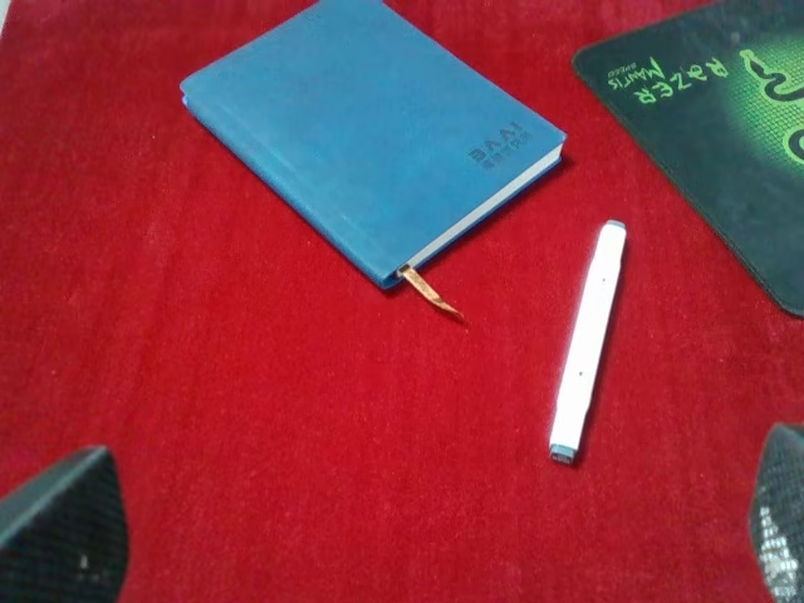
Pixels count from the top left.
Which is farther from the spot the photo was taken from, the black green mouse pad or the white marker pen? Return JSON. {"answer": "black green mouse pad"}
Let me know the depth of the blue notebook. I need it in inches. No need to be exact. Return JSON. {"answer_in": 19}
